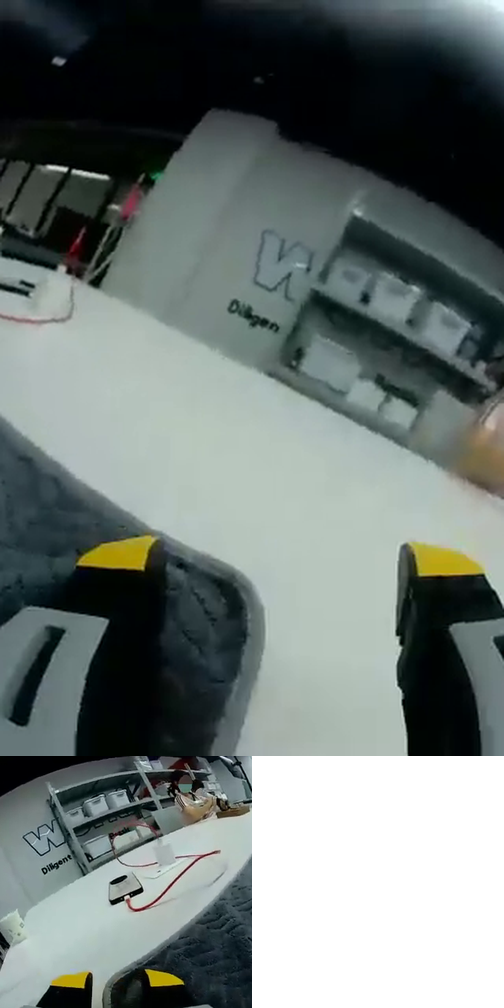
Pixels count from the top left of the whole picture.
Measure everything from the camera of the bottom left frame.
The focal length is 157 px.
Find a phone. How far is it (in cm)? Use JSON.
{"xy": [125, 887], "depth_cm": 37.3}
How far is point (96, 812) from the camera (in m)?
1.836
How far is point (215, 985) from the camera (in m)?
0.091
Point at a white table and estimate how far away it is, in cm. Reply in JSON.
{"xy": [74, 929], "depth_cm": 31.5}
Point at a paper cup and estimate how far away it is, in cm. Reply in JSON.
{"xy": [12, 928], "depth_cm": 38.0}
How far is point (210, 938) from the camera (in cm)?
13.5
